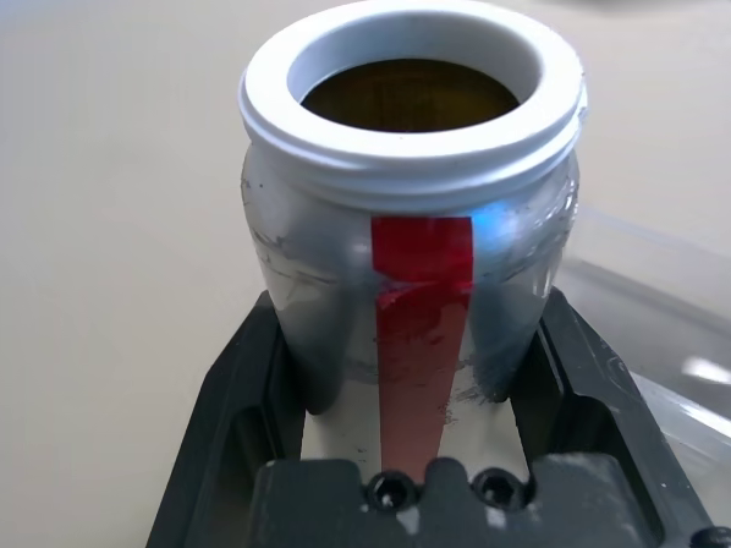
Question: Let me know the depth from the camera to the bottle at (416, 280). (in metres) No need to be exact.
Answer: 0.06 metres.

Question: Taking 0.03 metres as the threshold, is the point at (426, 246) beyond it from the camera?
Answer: Yep.

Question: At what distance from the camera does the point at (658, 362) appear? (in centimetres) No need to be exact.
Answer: 23 centimetres.

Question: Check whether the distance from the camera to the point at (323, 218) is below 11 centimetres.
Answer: Yep.

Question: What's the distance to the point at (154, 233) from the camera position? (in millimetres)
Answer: 312 millimetres.

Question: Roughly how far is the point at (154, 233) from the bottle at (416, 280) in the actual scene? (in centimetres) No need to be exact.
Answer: 29 centimetres.

